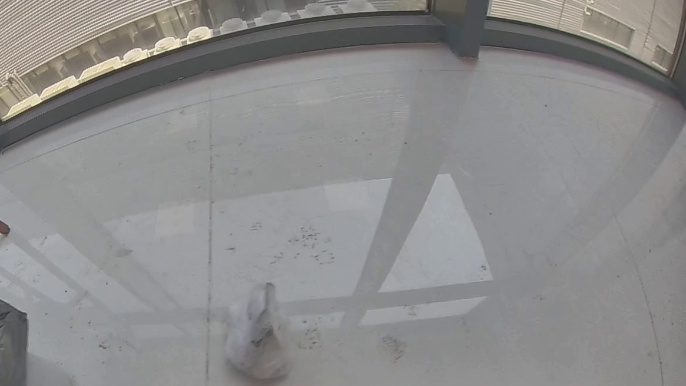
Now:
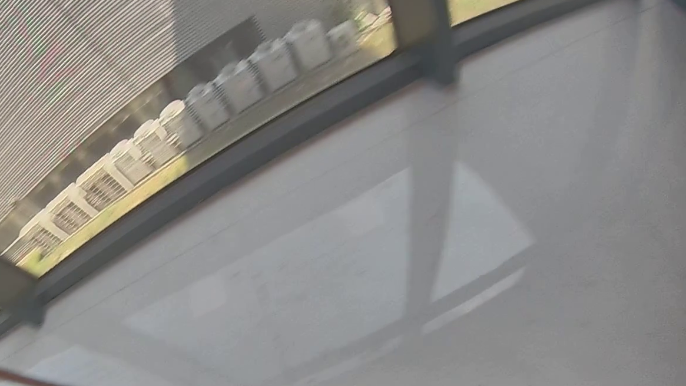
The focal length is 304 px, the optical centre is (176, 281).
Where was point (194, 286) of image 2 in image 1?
[147, 148]
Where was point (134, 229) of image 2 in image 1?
[108, 88]
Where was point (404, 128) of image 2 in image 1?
[406, 70]
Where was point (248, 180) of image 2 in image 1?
[237, 71]
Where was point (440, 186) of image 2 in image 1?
[423, 123]
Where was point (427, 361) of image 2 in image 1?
[358, 262]
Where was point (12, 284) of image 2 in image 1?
out of view
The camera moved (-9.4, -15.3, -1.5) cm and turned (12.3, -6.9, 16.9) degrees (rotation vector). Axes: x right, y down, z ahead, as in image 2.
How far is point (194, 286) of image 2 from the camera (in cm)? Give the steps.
Match in image 1: (147, 148)
Lens distortion: too large to triangulate
Estimated depth ≈ 74.4 cm
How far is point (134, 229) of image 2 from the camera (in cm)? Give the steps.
Match in image 1: (108, 88)
Lens distortion: too large to triangulate
Estimated depth ≈ 91.3 cm
